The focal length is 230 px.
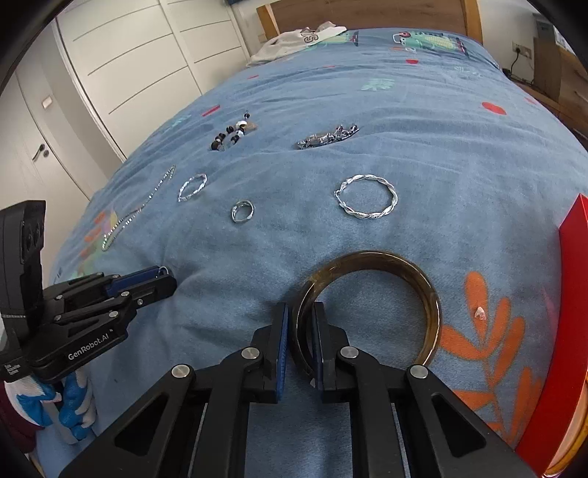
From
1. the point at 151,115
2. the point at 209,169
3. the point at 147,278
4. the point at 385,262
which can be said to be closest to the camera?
the point at 385,262

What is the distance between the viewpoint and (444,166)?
0.14m

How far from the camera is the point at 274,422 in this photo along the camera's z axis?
0.274ft

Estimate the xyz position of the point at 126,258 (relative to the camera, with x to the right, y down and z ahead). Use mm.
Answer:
(-195, 9, 201)

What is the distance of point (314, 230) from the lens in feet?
0.46

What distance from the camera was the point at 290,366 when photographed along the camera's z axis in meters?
0.10

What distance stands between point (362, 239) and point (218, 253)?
0.10 m

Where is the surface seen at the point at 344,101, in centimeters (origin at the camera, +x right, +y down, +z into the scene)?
(6.1, -20.3, 25.7)

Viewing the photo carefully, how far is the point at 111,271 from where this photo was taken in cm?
20.0

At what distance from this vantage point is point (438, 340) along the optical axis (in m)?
0.08

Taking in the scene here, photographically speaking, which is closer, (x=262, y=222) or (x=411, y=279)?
(x=411, y=279)

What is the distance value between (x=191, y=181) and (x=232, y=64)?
5.935 ft

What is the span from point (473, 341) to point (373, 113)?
0.815 feet

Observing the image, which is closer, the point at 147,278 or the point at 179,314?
the point at 179,314

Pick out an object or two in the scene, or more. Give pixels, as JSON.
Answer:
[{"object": "red box", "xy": [566, 331]}, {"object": "brown bangle", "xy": [371, 257]}]

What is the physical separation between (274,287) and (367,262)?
5.2cm

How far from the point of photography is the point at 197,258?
0.16 m

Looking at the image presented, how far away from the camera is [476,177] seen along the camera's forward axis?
0.13 meters
